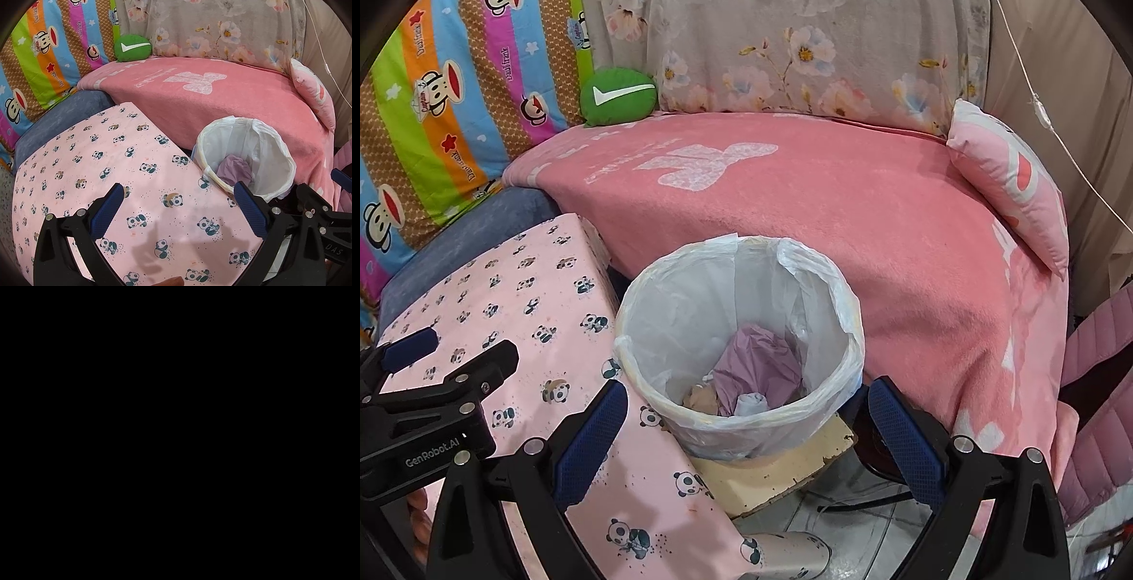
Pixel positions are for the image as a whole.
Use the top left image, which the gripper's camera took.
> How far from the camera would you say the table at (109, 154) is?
12 inches, roughly.
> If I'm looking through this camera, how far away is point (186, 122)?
Roughly 19 inches.
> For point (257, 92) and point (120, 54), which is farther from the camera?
Point (120, 54) is farther.
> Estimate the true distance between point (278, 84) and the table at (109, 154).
Roughly 31 inches in a straight line.
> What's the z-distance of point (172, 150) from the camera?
It's roughly 12 inches from the lens.
